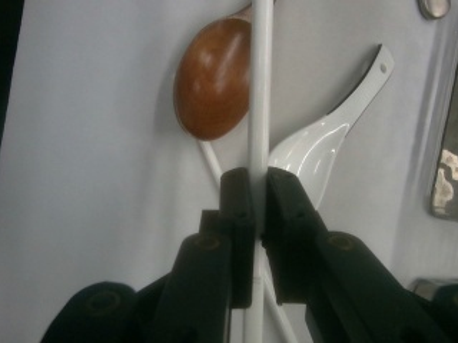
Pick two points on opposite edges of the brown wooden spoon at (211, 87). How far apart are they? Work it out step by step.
Physical size ≈ 5.6 cm
Edge pixels: (210, 140), (213, 22)
Apparent size = √((213 - 210)² + (140 - 22)²) = 118 px
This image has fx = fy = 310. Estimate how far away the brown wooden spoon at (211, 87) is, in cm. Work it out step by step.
Depth = focal length × physical size / apparent size = 310 × 5.6 / 118 = 14.7 cm
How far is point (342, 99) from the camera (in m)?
0.178
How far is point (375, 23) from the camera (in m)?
0.195
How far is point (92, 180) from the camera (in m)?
0.148
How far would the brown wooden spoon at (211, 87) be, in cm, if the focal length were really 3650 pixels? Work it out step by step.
Depth = focal length × physical size / apparent size = 3650 × 5.6 / 118 = 173.2 cm
